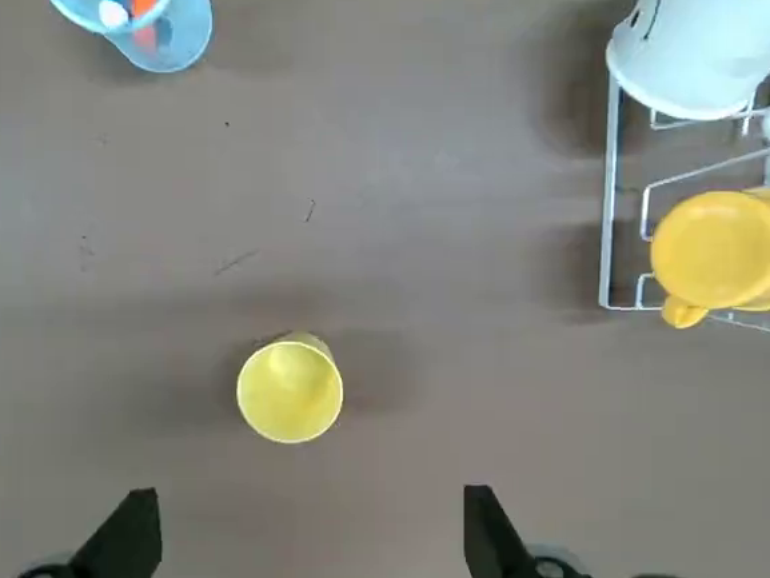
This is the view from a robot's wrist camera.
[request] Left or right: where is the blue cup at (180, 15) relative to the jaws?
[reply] Left, I think.
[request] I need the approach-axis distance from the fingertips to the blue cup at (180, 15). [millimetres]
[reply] Roughly 222 mm.
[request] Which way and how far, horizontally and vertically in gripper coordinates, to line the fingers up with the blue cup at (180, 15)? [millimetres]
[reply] It's 104 mm left and 230 mm up in the gripper's frame.
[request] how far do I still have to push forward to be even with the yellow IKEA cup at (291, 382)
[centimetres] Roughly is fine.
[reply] 26 cm forward.
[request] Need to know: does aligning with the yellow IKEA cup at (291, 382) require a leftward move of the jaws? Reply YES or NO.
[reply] YES
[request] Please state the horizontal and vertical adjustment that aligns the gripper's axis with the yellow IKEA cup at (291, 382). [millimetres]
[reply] Shift 35 mm left and 35 mm down.
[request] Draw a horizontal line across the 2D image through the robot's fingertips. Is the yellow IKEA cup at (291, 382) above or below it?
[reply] In the 2D image, the yellow IKEA cup at (291, 382) is above the robot's fingertips.
